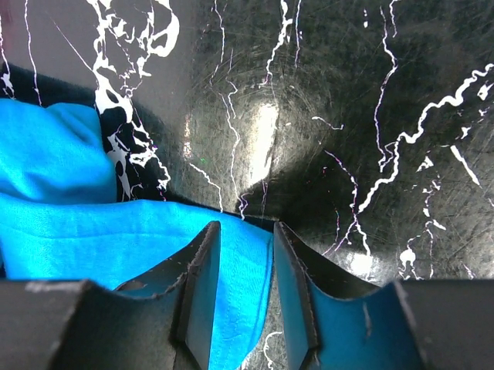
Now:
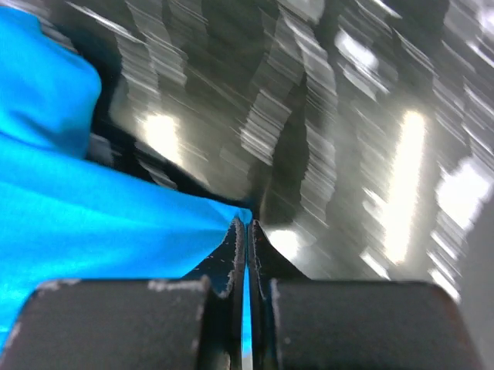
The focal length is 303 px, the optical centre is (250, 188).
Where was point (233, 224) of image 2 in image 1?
on the gripper
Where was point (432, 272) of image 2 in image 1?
out of view
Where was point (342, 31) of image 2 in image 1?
[405, 246]
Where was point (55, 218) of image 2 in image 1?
hidden
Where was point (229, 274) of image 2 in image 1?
on the gripper
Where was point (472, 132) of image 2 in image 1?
out of view
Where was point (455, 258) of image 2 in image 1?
out of view
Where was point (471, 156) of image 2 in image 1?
out of view
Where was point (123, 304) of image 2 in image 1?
on the gripper
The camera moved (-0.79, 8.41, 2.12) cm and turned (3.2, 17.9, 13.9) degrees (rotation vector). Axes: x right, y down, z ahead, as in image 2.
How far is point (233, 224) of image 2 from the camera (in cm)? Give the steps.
In image 1: it moves with the camera, so can't triangulate
Estimated depth ≈ 13.5 cm
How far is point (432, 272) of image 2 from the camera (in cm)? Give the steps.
In image 1: out of view, so can't triangulate
Estimated depth ≈ 16.0 cm
